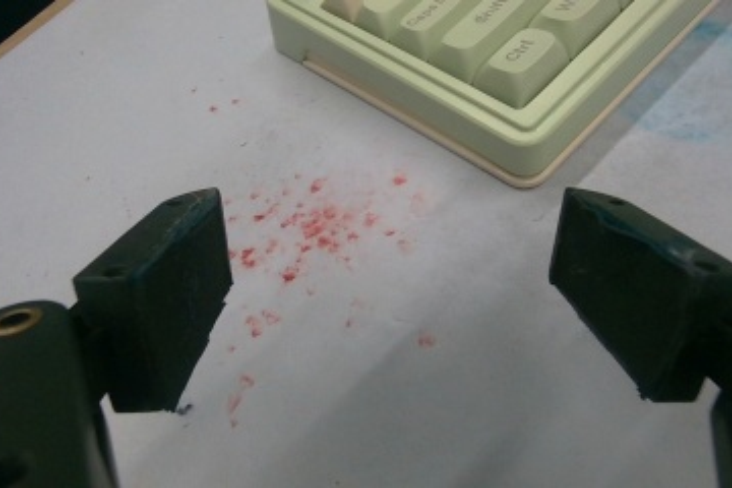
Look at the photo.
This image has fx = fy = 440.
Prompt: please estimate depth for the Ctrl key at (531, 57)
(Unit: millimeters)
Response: approximately 123 millimeters

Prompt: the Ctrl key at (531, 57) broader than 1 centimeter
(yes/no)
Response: yes

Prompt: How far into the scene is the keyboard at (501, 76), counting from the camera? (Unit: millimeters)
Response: approximately 125 millimeters

